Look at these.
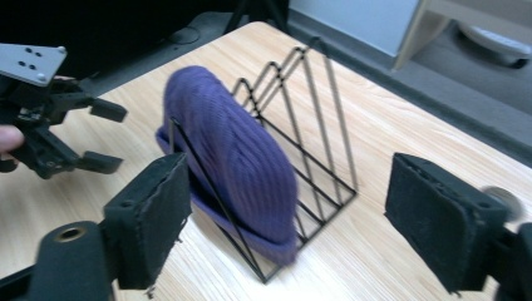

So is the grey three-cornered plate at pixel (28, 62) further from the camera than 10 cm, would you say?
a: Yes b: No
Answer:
a
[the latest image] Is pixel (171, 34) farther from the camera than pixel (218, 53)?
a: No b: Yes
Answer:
b
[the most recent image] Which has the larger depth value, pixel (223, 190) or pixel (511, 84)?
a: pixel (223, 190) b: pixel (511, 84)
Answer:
b
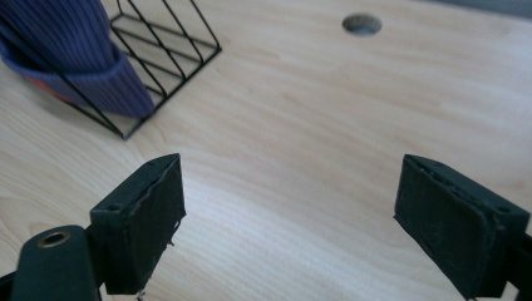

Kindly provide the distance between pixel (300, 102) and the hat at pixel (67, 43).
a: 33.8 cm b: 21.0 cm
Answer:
b
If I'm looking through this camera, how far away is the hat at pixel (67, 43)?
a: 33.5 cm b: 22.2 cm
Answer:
b
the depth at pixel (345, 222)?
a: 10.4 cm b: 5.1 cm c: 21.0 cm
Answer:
c
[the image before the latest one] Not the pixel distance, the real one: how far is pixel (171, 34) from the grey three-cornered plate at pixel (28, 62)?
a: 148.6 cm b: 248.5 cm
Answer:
a
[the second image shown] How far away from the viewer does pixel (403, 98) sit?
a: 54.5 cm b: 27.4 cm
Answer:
b
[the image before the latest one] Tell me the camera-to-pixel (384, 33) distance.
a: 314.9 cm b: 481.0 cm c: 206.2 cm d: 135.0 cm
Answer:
d
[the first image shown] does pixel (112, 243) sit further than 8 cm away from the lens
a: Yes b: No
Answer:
b
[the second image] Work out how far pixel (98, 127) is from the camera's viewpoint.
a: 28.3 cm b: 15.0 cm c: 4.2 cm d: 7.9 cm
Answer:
a
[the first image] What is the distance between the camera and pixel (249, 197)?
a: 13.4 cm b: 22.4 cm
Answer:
b
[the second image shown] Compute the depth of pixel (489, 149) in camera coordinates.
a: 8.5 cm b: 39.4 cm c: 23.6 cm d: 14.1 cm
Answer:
c
